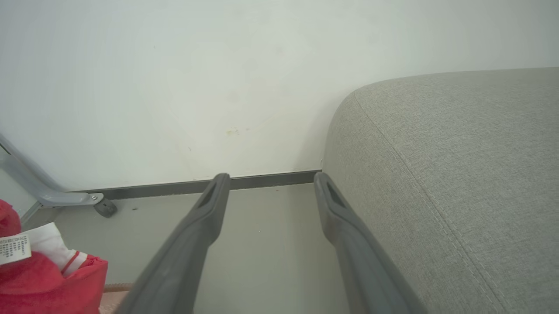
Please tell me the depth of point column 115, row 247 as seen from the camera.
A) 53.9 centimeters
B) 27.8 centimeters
A
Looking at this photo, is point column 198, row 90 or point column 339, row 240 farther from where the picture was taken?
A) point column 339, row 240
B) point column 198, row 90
B
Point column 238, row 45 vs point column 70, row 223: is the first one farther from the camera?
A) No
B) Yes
A
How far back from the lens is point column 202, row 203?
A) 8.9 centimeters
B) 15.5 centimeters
A
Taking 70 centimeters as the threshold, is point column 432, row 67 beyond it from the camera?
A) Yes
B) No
B
